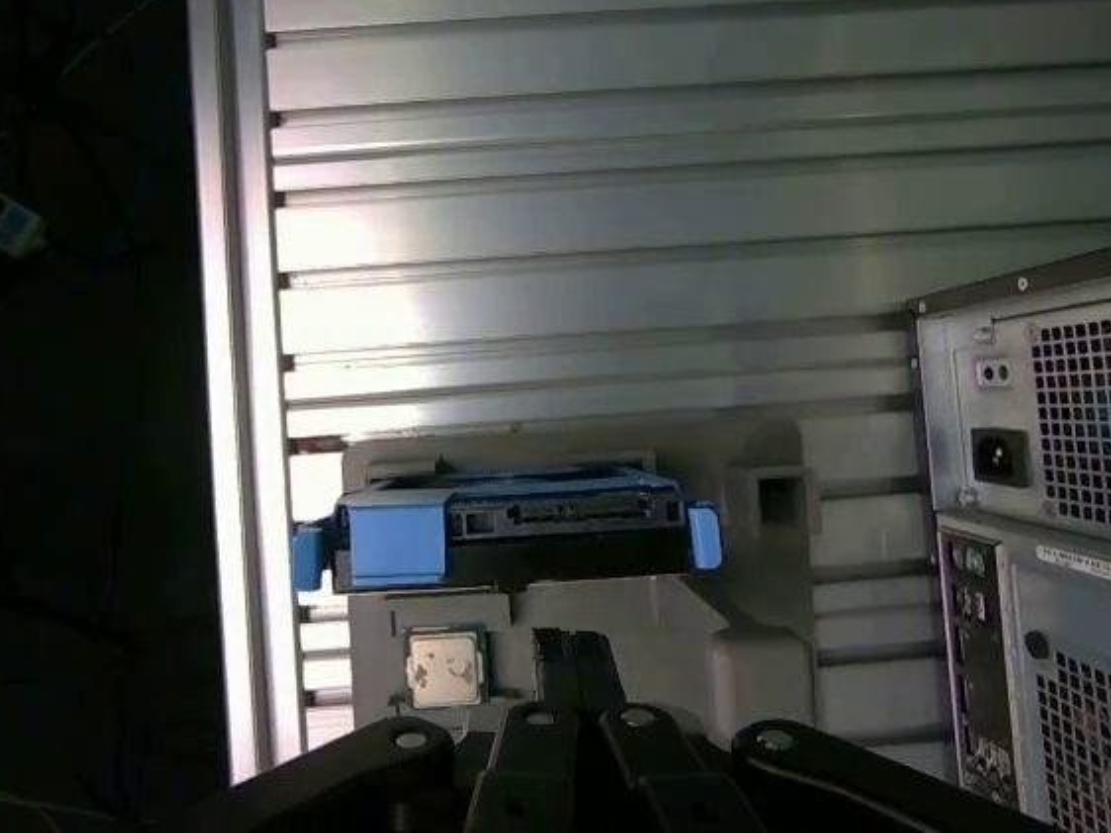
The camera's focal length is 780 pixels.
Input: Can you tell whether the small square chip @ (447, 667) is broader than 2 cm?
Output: yep
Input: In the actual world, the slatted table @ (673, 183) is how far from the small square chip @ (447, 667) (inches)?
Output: roughly 9.9 in
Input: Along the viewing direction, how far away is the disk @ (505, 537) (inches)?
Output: roughly 8.6 in
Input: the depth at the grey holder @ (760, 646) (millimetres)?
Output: roughly 229 mm
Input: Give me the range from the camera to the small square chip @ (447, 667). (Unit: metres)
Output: roughly 0.349 m
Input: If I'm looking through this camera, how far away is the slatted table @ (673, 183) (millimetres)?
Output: roughly 382 mm
